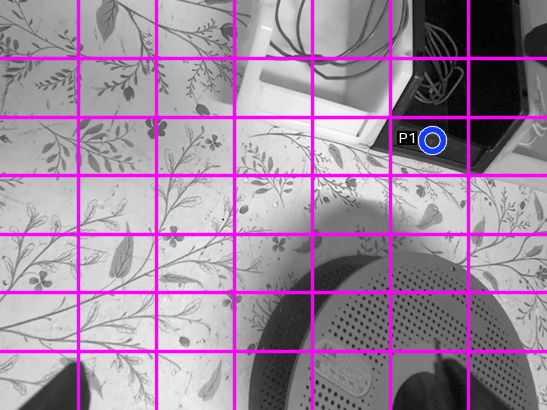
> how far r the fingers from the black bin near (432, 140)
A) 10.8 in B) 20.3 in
A
